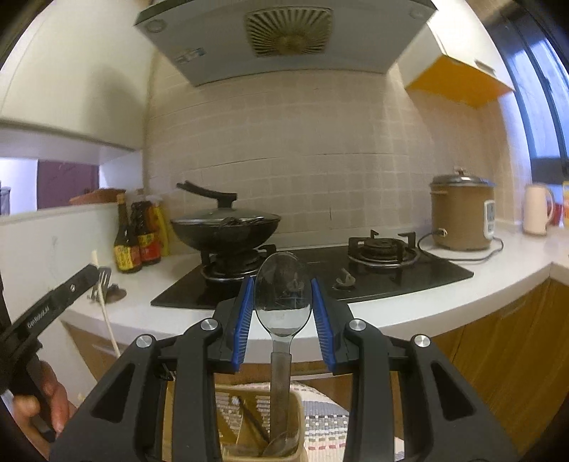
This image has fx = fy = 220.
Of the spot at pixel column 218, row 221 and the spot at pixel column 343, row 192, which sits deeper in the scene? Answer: the spot at pixel column 343, row 192
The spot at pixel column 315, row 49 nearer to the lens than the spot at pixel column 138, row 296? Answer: no
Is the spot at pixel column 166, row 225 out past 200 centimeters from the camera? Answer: no
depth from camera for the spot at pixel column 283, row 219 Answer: 86.6 centimeters
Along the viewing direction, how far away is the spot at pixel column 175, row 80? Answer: 78.1 centimeters
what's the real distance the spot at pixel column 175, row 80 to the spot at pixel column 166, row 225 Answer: 71.4 centimeters
